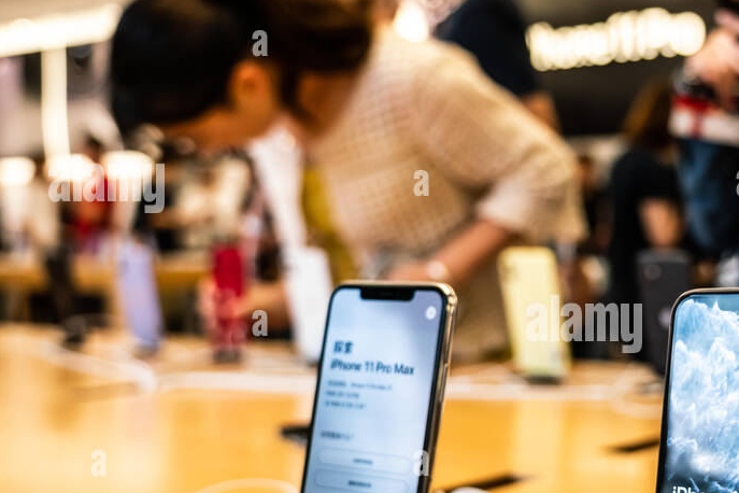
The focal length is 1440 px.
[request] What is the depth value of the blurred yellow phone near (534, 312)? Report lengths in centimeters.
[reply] Around 142.0 centimeters
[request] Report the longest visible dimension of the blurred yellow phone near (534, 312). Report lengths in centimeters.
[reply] Around 13.4 centimeters
